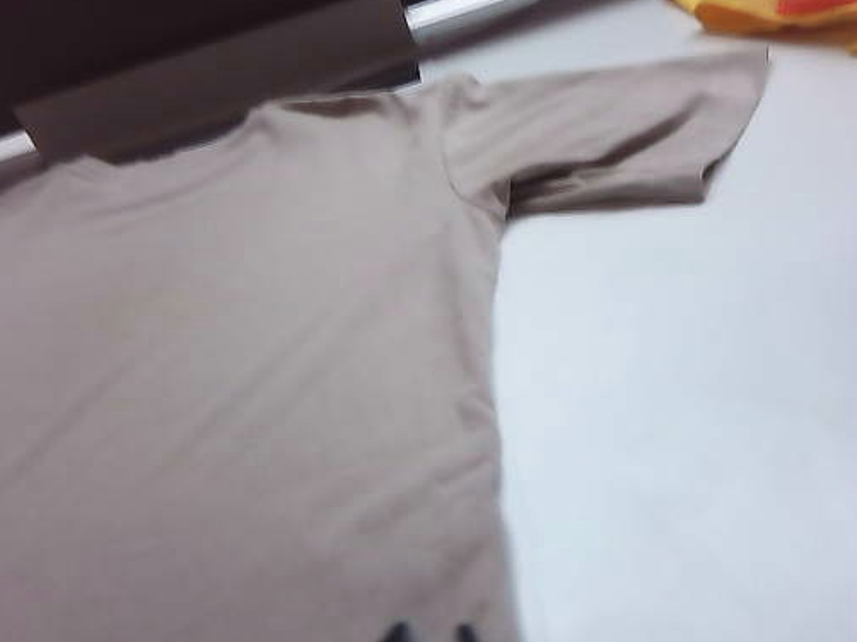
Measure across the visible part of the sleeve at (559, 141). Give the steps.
Actual span ≈ 20.0 cm
Endpoints: (444, 153), (745, 123)
Span in the image = √((745 − 444)² + (153 − 123)²) = 302 px
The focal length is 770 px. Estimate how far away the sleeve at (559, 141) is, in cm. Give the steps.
Distance = focal length × actual span ÷ span in the image = 770 × 20.0 ÷ 302 = 51.0 cm
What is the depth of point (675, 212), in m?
0.42
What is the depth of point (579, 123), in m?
0.52
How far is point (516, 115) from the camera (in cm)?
56.4
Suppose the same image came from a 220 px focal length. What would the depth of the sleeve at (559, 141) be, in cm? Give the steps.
Distance = focal length × actual span ÷ span in the image = 220 × 20.0 ÷ 302 = 14.6 cm
